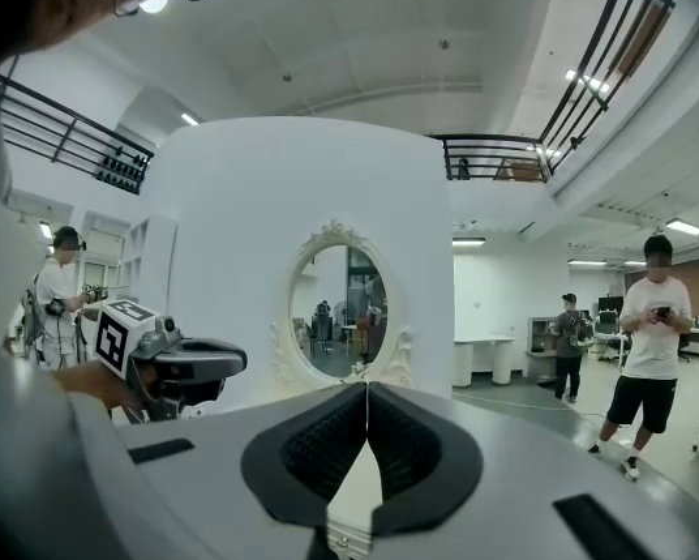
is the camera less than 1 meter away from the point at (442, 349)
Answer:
Yes
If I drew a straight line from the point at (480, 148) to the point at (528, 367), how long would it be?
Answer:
About 3.67 meters
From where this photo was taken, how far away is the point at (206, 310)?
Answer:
About 1.02 meters
